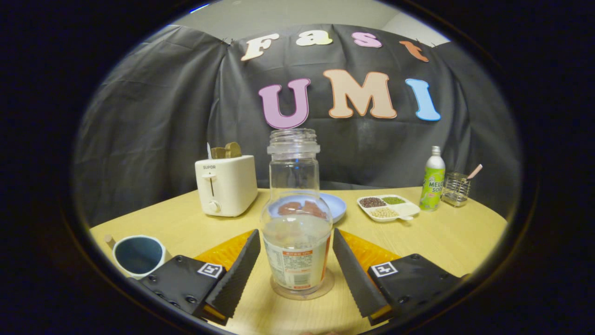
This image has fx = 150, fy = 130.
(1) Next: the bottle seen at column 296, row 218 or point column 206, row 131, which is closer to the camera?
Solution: bottle seen at column 296, row 218
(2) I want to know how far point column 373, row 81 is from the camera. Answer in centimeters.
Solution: 58.8
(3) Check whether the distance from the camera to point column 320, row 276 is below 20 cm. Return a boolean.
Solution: True
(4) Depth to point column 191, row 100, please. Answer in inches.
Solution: 27.3
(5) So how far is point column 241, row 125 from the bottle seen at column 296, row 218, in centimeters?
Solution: 89.9
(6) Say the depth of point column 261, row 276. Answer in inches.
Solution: 6.2
